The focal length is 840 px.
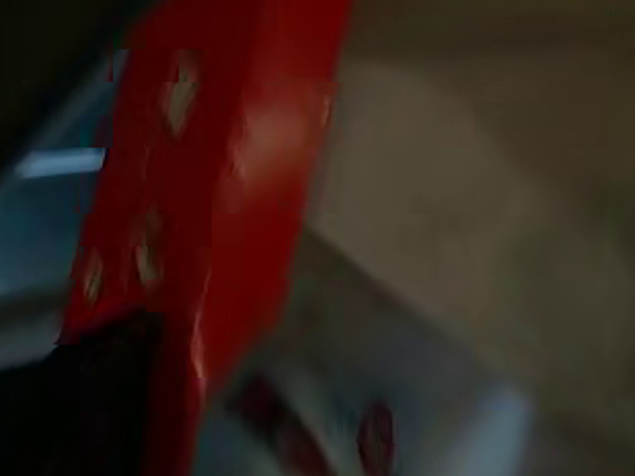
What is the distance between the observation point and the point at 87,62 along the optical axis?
0.313 m

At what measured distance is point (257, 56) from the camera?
0.099 metres

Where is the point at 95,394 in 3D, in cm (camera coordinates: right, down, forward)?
(-2.2, 1.6, 8.5)

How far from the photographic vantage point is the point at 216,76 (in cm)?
10.7

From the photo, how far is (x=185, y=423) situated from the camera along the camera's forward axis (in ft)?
0.315

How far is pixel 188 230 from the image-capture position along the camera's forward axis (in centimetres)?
10.3

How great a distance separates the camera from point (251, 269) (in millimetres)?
101

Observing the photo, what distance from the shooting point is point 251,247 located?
3.99 inches

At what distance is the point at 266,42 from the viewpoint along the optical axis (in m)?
0.099

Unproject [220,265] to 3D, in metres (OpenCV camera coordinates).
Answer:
(-0.011, 0.003, 0.099)

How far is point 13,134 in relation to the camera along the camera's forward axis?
0.360 m

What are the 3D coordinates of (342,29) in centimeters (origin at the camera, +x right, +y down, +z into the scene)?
(0.3, -2.6, 10.7)
